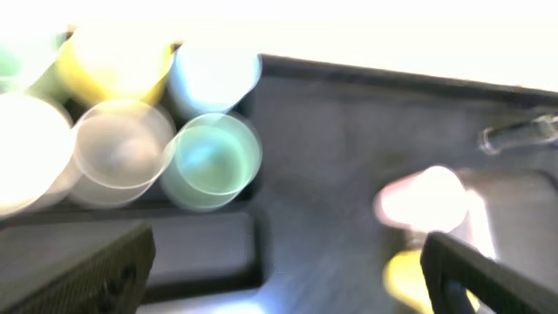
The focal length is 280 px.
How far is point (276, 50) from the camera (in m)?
0.346
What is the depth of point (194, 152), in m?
0.261
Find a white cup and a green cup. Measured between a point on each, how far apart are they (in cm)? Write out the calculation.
White cup: pixel (25, 153), depth ≈ 21.5 cm
Green cup: pixel (214, 157), depth ≈ 27.0 cm
Offset across the image ≈ 13.4 cm
Depth offset = 27.0 − 21.5 = 5.5 cm
Total distance = √(offset across the image² + depth offset²) = √(13.4² + 5.5²) = 14.5 cm
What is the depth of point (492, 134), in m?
0.513
